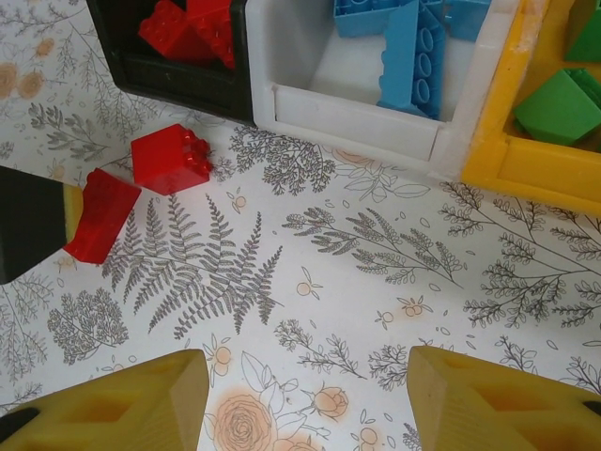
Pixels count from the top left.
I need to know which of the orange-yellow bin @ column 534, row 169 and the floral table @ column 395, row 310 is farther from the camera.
floral table
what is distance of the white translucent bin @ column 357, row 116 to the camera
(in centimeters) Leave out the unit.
18.9
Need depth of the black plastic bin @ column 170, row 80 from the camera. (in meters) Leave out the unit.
0.237
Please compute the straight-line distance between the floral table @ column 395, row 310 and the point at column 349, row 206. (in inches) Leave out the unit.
2.6
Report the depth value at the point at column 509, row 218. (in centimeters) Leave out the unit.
19.9
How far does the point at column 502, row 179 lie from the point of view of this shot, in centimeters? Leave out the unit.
16.9
